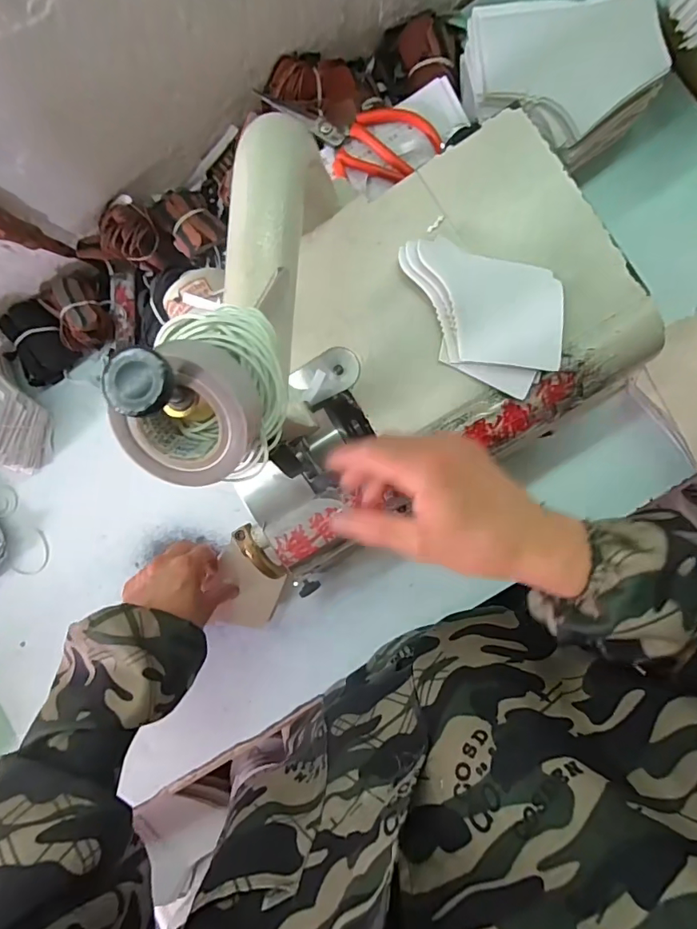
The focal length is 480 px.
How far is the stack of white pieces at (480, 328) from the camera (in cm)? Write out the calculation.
Edges: (411, 281), (560, 281)
Real span ≈ 10.9 cm
Span in pixels = 560 - 411 = 149 px
Distance = focal length × real span / span in pixels = 480 × 10.9 / 149 = 35.1 cm
